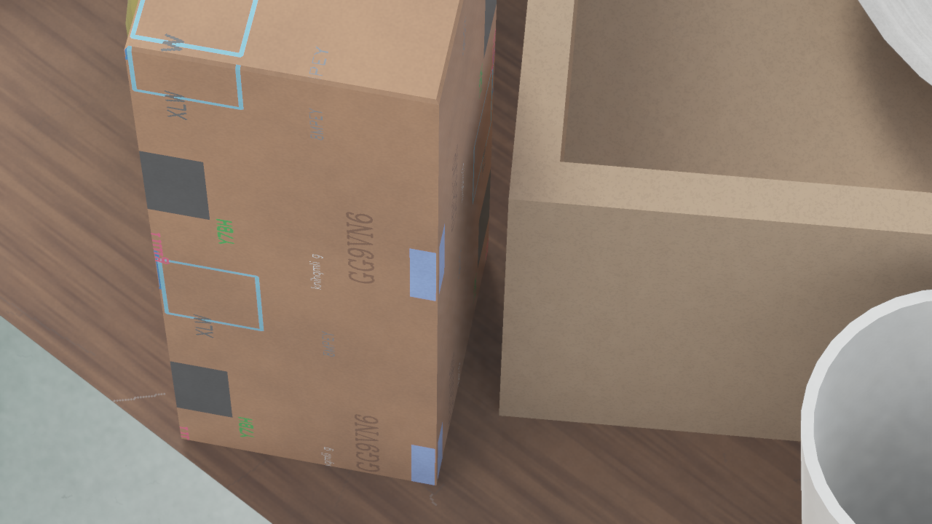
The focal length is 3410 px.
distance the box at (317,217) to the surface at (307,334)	62 mm.
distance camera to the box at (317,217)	793 mm.
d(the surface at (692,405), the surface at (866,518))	55 mm.
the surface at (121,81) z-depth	972 mm.
